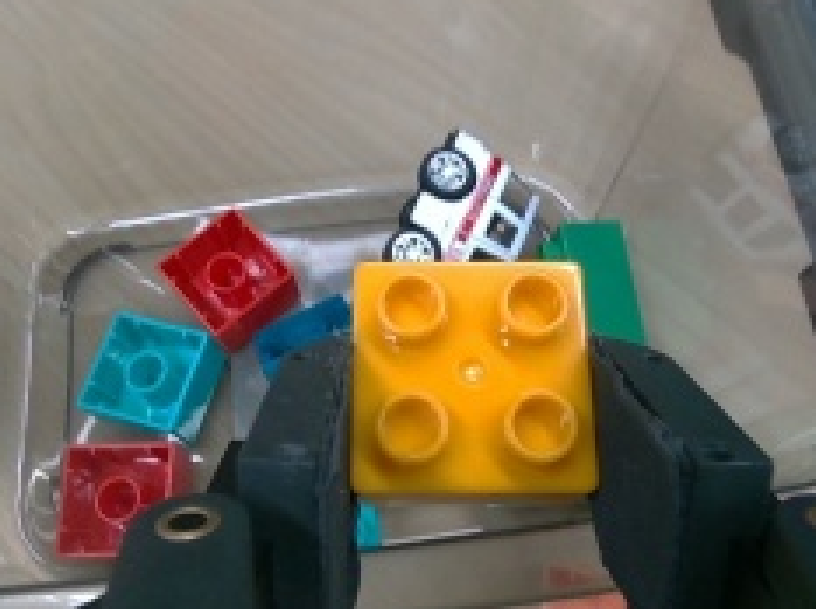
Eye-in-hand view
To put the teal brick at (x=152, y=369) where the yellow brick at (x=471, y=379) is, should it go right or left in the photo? right
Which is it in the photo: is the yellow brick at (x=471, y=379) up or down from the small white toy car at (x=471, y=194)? down
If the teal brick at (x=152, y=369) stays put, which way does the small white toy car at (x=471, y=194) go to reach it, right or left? left
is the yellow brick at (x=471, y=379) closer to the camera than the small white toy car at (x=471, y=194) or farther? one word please closer
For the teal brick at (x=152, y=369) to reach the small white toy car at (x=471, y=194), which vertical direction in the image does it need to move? up
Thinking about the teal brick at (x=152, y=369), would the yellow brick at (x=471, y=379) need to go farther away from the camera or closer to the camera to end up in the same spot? farther
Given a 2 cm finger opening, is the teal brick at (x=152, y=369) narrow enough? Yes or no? no
